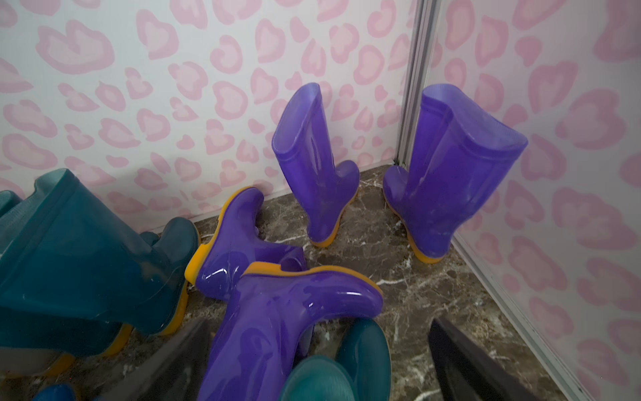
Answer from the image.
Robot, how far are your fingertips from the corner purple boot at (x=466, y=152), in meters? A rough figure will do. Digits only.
0.26

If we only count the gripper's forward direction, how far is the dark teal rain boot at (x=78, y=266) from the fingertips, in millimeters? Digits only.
155

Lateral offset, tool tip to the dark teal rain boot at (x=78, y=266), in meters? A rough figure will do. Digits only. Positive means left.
0.31

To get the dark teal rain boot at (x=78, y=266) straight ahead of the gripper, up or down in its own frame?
down

